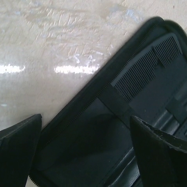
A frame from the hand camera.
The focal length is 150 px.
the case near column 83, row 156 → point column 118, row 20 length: 0.151 metres.
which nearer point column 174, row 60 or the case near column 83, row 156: The case near column 83, row 156.
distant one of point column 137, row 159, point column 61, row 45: Point column 61, row 45.
